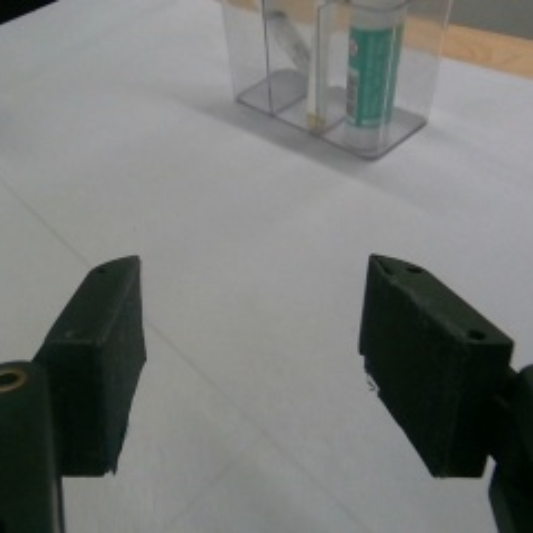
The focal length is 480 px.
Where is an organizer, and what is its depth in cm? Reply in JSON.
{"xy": [334, 58], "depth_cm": 26.2}
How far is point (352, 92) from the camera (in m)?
0.266
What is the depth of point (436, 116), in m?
0.306
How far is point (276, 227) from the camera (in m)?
0.259
